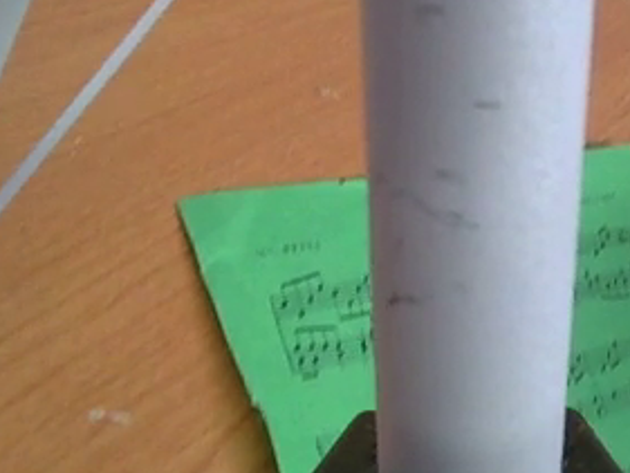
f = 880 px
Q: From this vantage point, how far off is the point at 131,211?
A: 262 mm.
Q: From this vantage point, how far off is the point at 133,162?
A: 269 mm.
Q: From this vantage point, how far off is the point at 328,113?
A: 312 mm.
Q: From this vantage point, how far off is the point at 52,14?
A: 276 mm.
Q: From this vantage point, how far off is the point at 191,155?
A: 279 mm.
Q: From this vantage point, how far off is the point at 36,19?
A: 274 mm.
